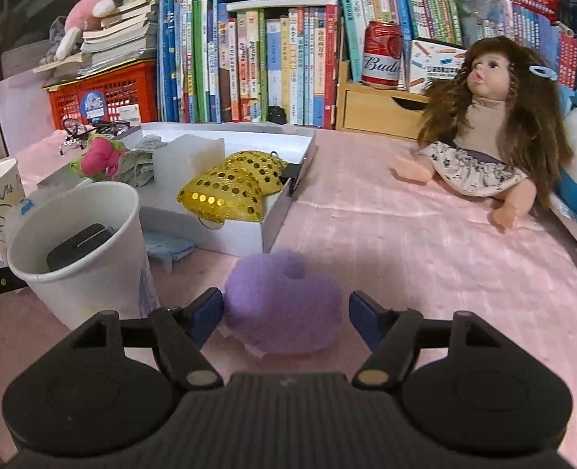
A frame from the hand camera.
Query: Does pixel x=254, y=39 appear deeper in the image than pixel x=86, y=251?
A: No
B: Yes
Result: B
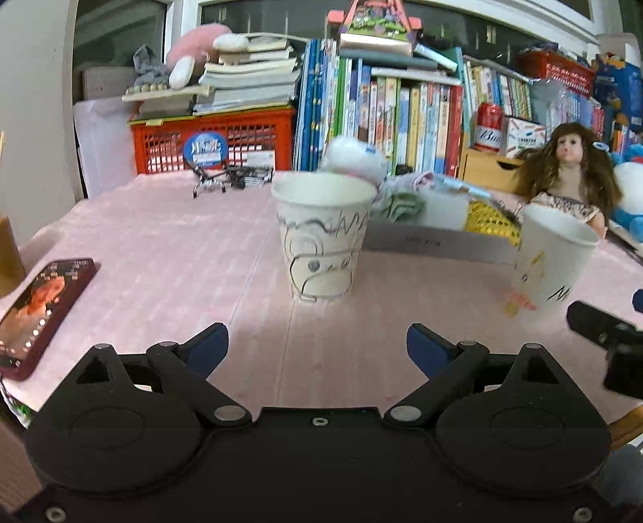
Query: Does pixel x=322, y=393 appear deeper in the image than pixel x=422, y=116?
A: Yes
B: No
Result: B
